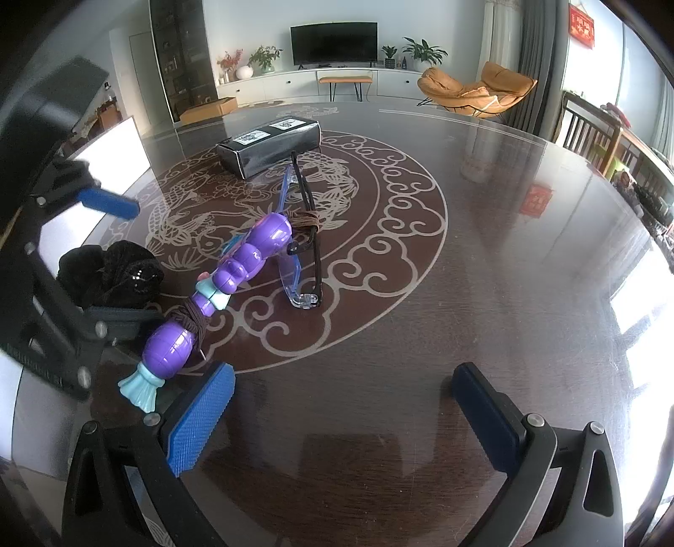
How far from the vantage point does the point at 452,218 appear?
19.7cm

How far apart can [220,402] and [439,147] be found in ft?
1.187

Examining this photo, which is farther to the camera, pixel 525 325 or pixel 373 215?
pixel 373 215

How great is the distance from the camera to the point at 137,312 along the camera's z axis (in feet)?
0.322

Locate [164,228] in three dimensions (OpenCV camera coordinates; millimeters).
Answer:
(-176, -61, 209)

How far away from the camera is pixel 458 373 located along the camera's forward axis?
0.352 ft

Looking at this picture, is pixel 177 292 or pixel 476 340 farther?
pixel 177 292

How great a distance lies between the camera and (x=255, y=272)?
136mm

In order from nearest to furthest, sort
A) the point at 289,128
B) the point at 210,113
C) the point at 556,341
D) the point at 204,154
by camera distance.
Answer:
1. the point at 556,341
2. the point at 289,128
3. the point at 204,154
4. the point at 210,113

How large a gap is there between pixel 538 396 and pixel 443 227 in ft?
0.464

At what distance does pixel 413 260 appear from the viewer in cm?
17.0

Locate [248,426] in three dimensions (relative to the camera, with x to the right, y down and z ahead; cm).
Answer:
(-4.5, 6.7, 10.9)

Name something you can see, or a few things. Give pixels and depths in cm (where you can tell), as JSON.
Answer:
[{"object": "black box", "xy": [270, 145], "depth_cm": 24.6}, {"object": "glasses", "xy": [317, 268]}, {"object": "fluff", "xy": [110, 274]}]

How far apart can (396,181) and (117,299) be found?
24.4 centimetres

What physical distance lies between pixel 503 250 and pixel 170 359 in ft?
0.767

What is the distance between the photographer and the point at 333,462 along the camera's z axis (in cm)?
9.9

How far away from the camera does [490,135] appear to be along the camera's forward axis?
0.354 metres

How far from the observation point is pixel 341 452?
0.335ft
